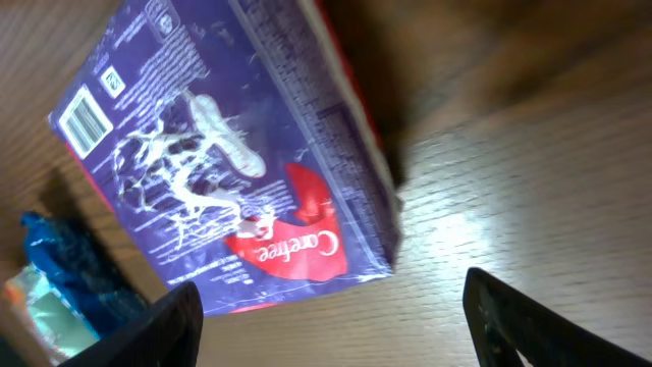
<question>Quick one: in the hand's frame, is the pink-purple package at column 209, row 120 up or down from the tool line, and how far? Report lengths in cm. Return JSON. Use signs: + is down.</question>
<answer>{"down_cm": -4.4}</answer>
<question>Sideways, where's the pink-purple package at column 209, row 120 compared to the fingertips? Report lengths in cm. Return JSON. Count right as positive.</question>
<answer>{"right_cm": -3.7}</answer>
